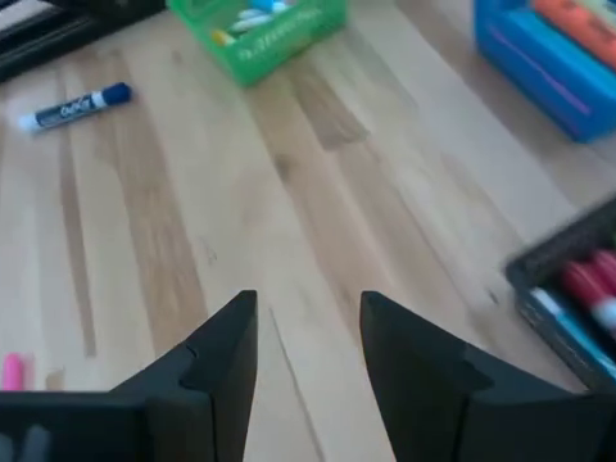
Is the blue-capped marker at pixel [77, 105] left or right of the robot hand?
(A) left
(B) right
(A)
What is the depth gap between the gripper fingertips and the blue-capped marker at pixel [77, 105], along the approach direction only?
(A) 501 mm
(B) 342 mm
(B)
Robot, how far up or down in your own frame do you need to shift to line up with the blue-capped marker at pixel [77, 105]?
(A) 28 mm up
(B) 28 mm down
(A)
